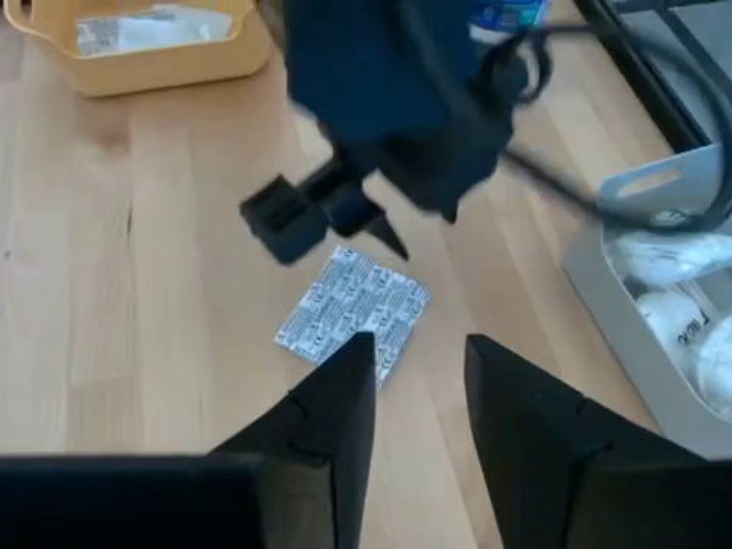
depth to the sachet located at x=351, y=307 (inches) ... 14.3
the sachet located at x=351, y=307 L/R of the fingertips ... left
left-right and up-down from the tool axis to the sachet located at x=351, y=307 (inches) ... left by 1.2, then down by 3.8
